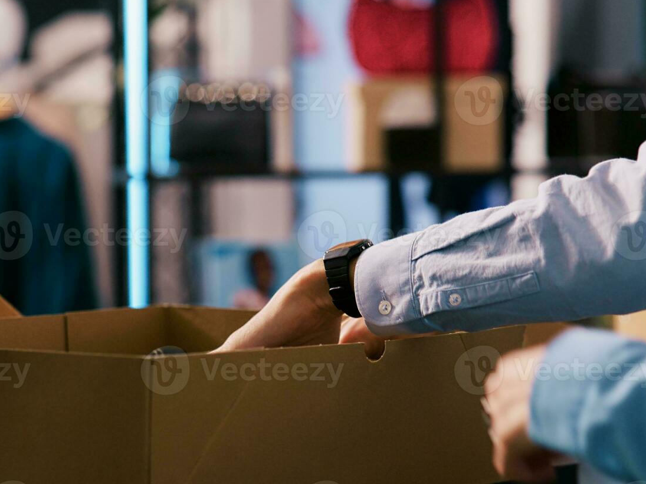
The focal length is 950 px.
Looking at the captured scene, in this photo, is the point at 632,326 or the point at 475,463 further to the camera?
the point at 632,326

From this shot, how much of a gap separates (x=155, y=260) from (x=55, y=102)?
0.91 m

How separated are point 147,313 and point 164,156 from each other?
1.88m

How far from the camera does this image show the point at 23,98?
3313 mm

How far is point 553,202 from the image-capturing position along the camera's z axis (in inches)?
31.0

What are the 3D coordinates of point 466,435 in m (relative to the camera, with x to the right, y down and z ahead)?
(0.12, 0.16, 0.80)

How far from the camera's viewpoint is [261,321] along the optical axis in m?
0.88

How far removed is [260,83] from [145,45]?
35 centimetres

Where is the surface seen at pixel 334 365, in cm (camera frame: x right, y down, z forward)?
(1, 9, 70)

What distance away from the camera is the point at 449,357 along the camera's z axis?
31.0 inches

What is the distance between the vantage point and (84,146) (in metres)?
3.45

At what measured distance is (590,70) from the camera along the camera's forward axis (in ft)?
9.62

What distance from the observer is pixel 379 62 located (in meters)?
2.75

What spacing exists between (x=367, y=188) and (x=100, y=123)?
1.06 metres

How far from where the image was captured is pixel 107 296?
333 centimetres

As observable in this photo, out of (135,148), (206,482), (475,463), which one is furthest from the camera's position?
(135,148)

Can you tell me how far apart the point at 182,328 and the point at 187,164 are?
5.95ft

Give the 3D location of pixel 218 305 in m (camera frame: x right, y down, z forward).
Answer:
(-0.33, 0.20, 2.99)

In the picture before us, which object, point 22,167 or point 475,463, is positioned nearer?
point 475,463

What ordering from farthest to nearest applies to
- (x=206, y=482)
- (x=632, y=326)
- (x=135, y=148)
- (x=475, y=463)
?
(x=135, y=148) → (x=632, y=326) → (x=475, y=463) → (x=206, y=482)

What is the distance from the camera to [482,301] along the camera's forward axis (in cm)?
80

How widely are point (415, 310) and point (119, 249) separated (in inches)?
83.4

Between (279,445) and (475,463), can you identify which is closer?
(279,445)
